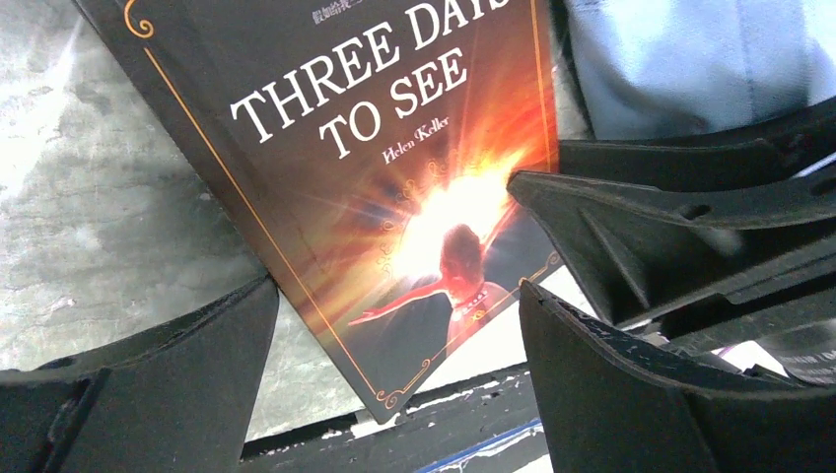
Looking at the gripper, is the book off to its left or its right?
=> Left
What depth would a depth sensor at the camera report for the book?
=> 143 millimetres
